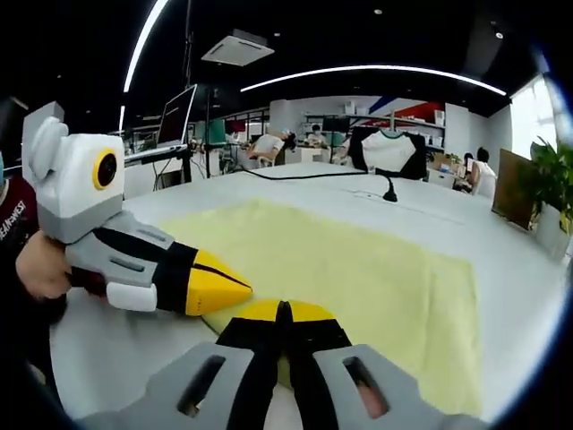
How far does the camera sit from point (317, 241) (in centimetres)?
21.7

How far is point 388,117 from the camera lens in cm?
397.8

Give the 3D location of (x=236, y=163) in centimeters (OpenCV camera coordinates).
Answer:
(-57.8, -60.9, 217.7)

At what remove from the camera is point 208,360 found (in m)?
0.05

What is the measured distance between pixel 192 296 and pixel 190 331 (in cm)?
3.2

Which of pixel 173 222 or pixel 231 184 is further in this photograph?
pixel 231 184

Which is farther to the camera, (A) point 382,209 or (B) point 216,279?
(A) point 382,209

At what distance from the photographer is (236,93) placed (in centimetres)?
182.3

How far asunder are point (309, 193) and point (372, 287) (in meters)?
0.31

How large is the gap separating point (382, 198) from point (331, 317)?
0.40 m

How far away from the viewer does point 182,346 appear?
8.6 centimetres

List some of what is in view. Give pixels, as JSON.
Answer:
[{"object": "cable", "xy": [279, 178]}]

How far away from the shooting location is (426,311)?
10.5cm

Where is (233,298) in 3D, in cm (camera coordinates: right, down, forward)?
(-3.5, 5.7, 11.5)

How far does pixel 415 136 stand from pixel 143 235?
1190 mm

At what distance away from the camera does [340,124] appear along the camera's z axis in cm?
341.6

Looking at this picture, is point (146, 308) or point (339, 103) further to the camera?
point (339, 103)

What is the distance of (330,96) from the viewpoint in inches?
191.51
